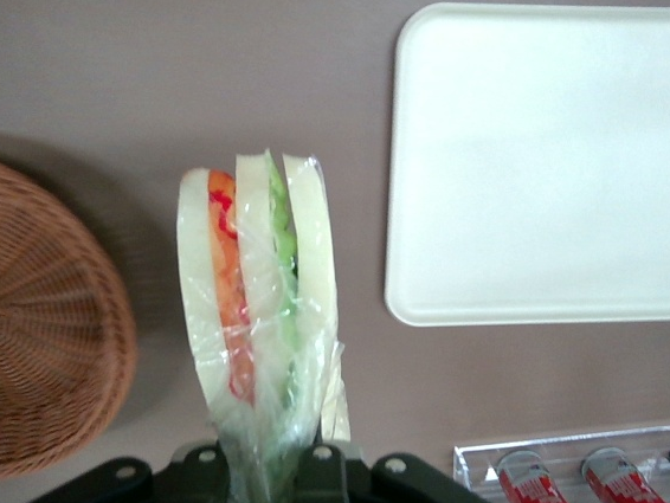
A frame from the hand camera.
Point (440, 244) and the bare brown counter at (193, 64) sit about 0.249 m from each other.
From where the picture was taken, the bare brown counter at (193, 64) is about 0.346 m away.
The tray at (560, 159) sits 0.386 m from the camera.
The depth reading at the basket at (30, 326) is 0.394 m.
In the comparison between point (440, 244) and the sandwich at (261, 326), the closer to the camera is the sandwich at (261, 326).
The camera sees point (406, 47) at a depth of 0.348 m.
